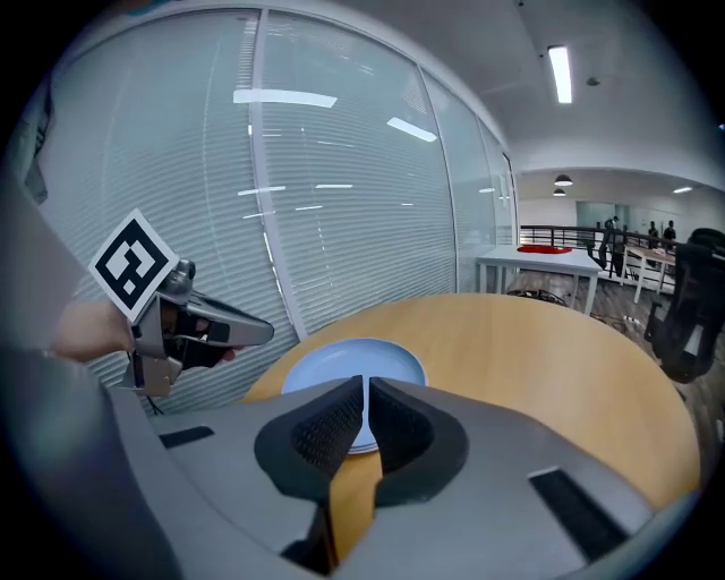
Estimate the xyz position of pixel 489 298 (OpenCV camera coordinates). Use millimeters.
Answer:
(472, 34, 566)

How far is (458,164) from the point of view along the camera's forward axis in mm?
1033

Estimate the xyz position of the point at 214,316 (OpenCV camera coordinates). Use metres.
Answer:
(-0.141, 0.025, 0.129)

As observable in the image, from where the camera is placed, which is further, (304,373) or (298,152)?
(298,152)

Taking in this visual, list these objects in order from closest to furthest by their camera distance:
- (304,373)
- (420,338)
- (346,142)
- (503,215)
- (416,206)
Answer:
(304,373) < (420,338) < (346,142) < (416,206) < (503,215)

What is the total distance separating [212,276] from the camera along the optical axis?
1.299ft

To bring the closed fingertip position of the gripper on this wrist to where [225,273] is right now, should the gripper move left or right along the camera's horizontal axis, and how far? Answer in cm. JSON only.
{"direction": "left", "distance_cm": 39.8}

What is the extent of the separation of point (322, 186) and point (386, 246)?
0.369 metres

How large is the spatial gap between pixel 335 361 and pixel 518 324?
502 millimetres

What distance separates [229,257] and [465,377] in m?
0.657

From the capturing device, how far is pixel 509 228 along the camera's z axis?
215.5 centimetres

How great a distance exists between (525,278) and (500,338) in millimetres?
3545

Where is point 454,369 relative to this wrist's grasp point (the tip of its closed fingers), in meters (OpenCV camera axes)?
(0.190, 0.111, 0.201)

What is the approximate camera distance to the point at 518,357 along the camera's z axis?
0.921ft

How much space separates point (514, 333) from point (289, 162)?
0.839 m

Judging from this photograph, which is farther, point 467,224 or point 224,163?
point 467,224

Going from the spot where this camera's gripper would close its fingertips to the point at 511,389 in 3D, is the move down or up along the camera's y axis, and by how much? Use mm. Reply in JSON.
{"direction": "down", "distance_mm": 123}

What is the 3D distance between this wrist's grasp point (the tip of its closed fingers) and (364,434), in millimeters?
183

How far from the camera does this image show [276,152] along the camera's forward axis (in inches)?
17.04

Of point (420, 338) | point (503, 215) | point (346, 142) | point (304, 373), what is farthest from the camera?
point (503, 215)

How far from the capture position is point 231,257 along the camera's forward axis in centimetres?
42.2

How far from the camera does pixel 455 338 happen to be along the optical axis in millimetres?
404

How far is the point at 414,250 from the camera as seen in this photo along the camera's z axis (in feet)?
2.842

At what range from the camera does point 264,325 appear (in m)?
0.170

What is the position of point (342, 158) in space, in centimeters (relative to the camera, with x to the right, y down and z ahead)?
(-8.7, -50.8, 56.5)

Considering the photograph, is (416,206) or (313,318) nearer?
(313,318)

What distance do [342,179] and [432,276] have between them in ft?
2.383
